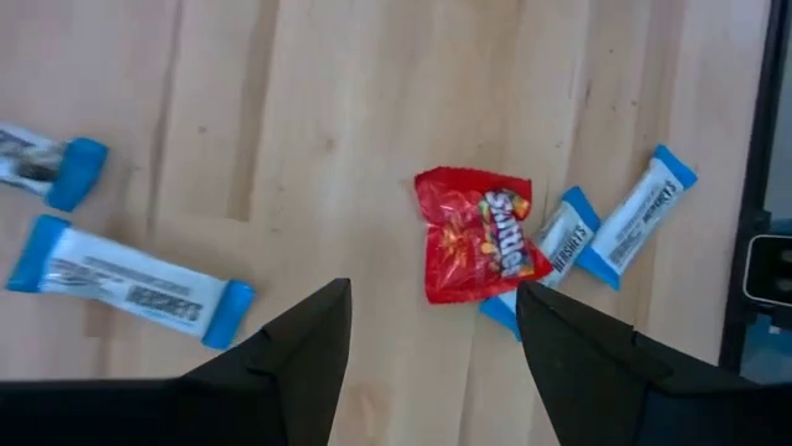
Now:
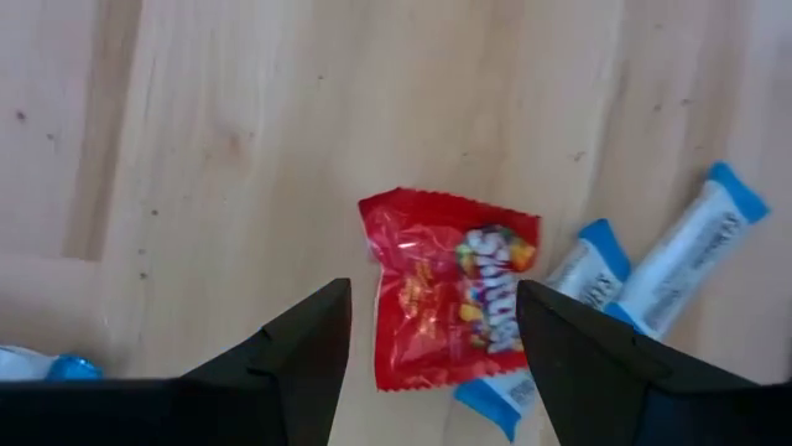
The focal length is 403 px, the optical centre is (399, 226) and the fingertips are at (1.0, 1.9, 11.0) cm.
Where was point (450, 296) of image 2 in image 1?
[475, 237]
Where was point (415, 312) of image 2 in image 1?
[451, 251]
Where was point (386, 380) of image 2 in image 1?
[434, 298]
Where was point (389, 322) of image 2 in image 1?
[434, 259]
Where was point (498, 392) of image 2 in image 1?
[508, 305]
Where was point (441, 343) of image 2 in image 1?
[470, 270]
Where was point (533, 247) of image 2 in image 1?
[528, 201]
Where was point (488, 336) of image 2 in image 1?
[501, 263]
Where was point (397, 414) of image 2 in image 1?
[442, 321]
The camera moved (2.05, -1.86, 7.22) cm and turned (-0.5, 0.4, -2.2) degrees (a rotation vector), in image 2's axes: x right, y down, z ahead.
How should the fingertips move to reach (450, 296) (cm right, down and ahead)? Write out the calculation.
Same point in image 1: (475, 237)
Lens distortion: small
With the camera's turn undone = (475, 237) rotated by (0.5, -0.4, 2.2) degrees = (472, 236)
Disparity in y = 236 - 296 = -60 px
Pixels from centre = 236 - 226 = 10 px
Depth = (focal length * move down - pixels from centre * move ahead) / disparity = (403 * (-1.86) - 10 * 7.22) / (-60) = (-749.58 - 72.2) / (-60) = -821.78 / (-60) = 13.7 cm
Right of the camera = (x - centre x) * depth / focal length = (450 - 399) * 13.7 / 403 = 1.7 cm
Down from the camera = (y - centre y) * depth / focal length = (296 - 226) * 13.7 / 403 = 2.4 cm
From the fingertips = (right, down, depth) - fingertips = (1.7, 2.4, 13.7) - (1.0, 1.9, 11.0) = (0.7, 0.5, 2.7) cm
Between the fingers? no
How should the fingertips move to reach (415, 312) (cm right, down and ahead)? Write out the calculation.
Same point in image 1: (451, 251)
Lens distortion: small
With the camera's turn undone = (451, 251) rotated by (0.5, -0.4, 2.2) degrees = (447, 249)
Disparity in y = 249 - 312 = -63 px
Pixels from centre = 249 - 226 = 23 px
Depth = (focal length * move down - pixels from centre * move ahead) / disparity = (403 * (-1.86) - 23 * 7.22) / (-63) = (-749.58 - 166.06) / (-63) = -915.64 / (-63) = 14.5 cm
Right of the camera = (x - centre x) * depth / focal length = (415 - 399) * 14.5 / 403 = 0.6 cm
Down from the camera = (y - centre y) * depth / focal length = (312 - 226) * 14.5 / 403 = 3.1 cm
From the fingertips = (right, down, depth) - fingertips = (0.6, 3.1, 14.5) - (1.0, 1.9, 11.0) = (-0.4, 1.2, 3.5) cm
Between the fingers? no
